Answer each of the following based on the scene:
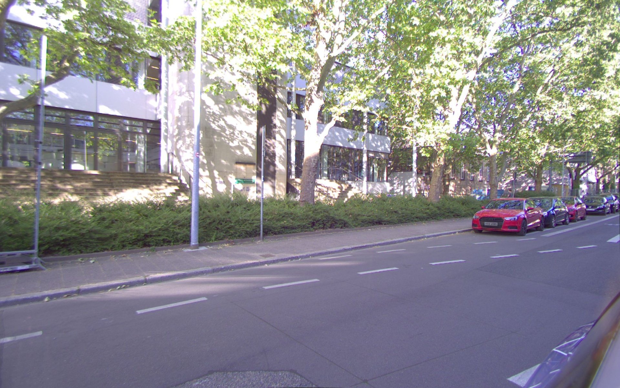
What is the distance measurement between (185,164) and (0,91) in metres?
8.94

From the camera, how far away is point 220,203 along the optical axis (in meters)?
10.0

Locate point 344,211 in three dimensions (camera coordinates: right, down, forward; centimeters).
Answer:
(156, 84, 1315)

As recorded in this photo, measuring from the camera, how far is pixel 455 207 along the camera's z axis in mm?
17293

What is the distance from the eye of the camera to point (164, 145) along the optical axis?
16.2 metres

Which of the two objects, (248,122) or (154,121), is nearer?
(248,122)

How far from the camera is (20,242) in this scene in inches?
240

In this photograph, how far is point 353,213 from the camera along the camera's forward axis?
41.8ft

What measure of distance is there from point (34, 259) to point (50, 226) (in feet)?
2.80

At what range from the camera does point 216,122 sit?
16947 millimetres

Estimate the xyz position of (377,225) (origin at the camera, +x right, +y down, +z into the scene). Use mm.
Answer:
(2861, 1344, 12893)

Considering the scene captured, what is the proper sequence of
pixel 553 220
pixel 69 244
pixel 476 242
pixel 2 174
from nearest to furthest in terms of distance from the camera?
pixel 69 244
pixel 476 242
pixel 2 174
pixel 553 220

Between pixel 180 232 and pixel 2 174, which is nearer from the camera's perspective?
pixel 180 232

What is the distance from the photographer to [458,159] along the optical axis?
147 ft

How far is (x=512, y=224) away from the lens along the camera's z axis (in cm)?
1196

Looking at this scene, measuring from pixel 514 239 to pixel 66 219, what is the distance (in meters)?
12.6

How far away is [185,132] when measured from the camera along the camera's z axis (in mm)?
16533

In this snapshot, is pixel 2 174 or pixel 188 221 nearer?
pixel 188 221

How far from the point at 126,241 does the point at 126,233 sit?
164 mm

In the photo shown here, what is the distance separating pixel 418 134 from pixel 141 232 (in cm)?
1482

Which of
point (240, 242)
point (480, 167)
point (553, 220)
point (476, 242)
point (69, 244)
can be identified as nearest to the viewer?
point (69, 244)

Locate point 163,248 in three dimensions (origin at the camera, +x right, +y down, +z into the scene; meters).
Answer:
(-3.41, 1.34, 7.68)

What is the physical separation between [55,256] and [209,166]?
10683 mm
